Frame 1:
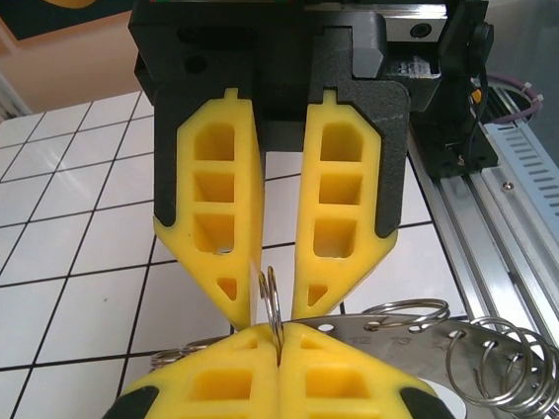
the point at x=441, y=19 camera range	4.5 in.
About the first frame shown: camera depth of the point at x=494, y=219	14.5 in.
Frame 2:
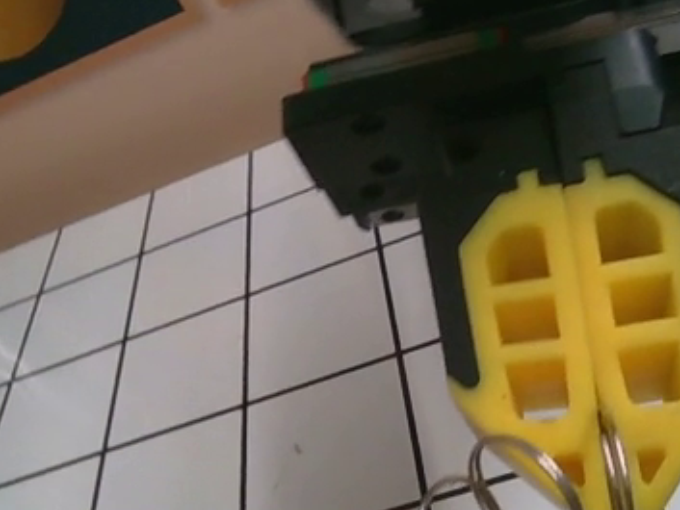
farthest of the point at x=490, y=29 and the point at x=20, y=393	The point at x=20, y=393.
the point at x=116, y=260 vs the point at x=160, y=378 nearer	The point at x=160, y=378.
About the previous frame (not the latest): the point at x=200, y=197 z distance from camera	4.3 in.
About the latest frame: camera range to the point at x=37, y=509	18.3 in.
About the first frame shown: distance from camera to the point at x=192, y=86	4.2 in.
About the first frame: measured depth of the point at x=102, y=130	25.0 in.
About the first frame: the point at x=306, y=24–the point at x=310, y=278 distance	2.7 in.
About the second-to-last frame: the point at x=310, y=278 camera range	4.0 in.
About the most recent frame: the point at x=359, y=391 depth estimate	17.0 in.
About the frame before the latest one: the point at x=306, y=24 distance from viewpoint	4.2 in.
